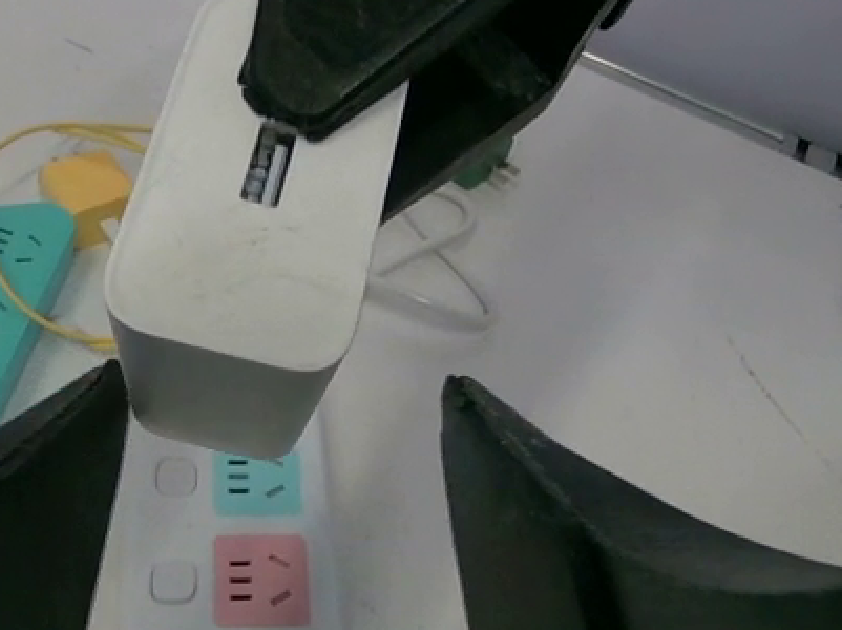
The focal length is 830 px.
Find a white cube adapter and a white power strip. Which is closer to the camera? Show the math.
White cube adapter: pixel (248, 225), depth ≈ 10.5 cm
White power strip: pixel (229, 618), depth ≈ 28.6 cm
Depths: 10.5 < 28.6
Answer: white cube adapter
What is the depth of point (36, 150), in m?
0.476
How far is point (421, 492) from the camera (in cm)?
36.4
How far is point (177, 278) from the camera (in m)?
0.101
